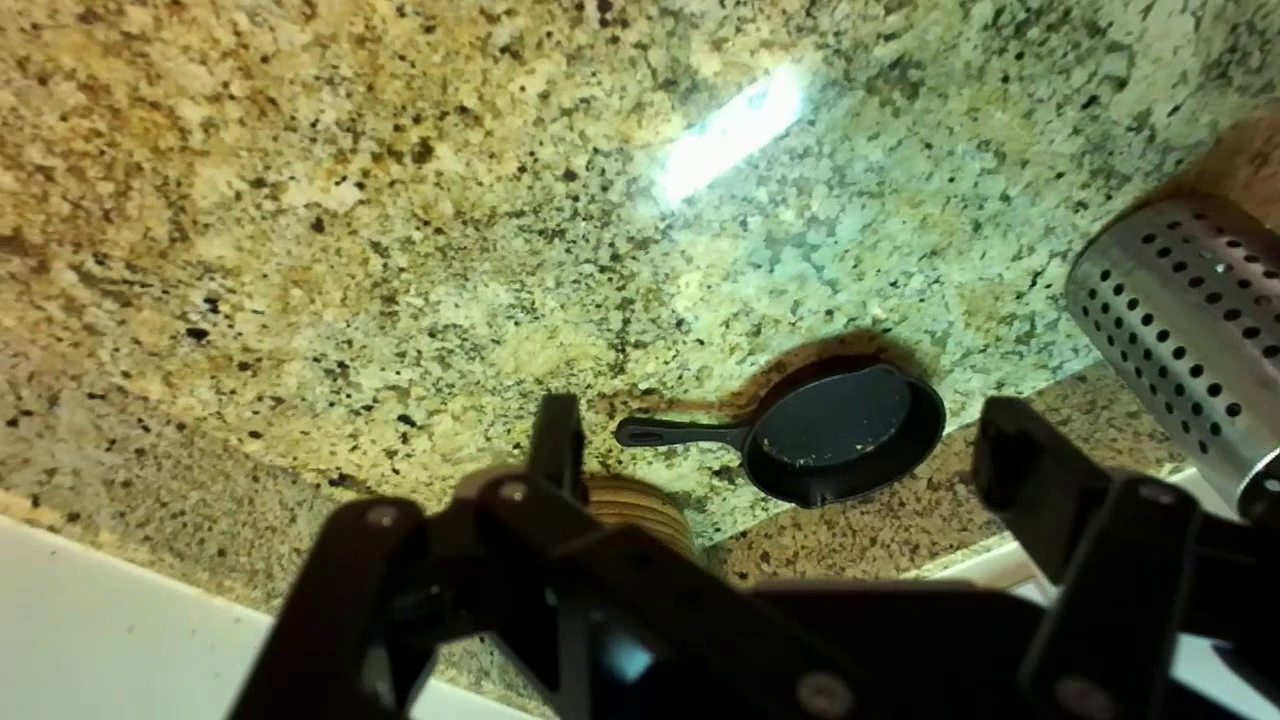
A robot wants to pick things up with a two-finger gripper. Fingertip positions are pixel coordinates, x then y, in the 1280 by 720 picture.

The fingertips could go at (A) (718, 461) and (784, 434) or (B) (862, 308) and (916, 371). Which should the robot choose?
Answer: A

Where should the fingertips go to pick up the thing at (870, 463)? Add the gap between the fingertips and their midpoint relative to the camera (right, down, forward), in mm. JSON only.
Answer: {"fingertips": [[766, 365], [835, 416]], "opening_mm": 90, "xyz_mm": [122, 23, 565]}

